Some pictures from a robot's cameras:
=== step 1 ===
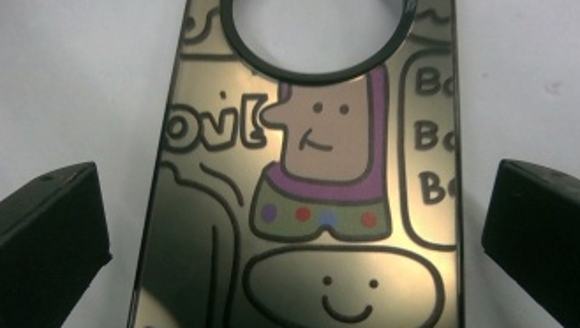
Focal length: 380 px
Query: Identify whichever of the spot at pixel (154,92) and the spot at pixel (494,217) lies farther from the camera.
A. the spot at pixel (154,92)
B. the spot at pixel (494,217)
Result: A
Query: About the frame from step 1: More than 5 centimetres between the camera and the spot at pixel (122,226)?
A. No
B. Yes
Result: B
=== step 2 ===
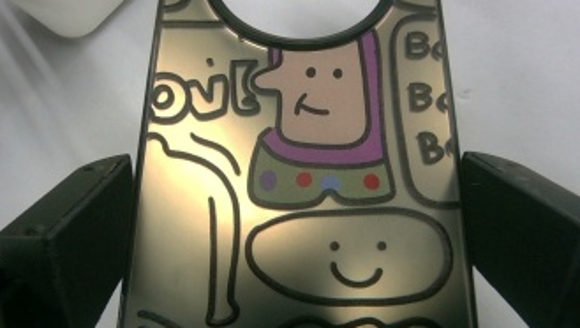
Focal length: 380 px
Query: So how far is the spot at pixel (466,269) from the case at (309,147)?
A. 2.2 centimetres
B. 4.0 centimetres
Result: B
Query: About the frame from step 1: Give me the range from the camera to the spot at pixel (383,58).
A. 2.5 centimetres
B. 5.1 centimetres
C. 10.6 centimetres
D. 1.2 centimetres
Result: C
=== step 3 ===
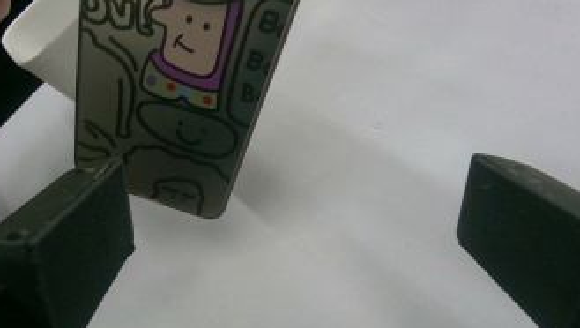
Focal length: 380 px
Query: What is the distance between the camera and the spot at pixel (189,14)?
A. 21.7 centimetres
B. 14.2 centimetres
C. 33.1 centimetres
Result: B
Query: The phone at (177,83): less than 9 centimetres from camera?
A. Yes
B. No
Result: B
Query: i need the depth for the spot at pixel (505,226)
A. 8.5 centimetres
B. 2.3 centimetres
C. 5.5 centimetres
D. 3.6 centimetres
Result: A
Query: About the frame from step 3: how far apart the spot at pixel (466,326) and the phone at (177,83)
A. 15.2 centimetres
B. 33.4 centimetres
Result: A
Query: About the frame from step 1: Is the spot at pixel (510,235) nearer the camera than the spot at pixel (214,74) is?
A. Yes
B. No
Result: A
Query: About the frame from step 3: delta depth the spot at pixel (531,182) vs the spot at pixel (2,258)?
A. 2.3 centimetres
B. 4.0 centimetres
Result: A
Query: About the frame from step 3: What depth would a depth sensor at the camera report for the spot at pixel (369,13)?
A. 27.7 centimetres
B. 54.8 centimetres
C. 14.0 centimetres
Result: A
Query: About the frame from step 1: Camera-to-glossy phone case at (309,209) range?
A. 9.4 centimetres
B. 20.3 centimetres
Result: A
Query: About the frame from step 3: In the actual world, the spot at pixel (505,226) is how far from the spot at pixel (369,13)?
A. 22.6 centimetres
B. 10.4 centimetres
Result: A
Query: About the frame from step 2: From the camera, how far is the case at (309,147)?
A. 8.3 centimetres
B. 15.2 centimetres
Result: A
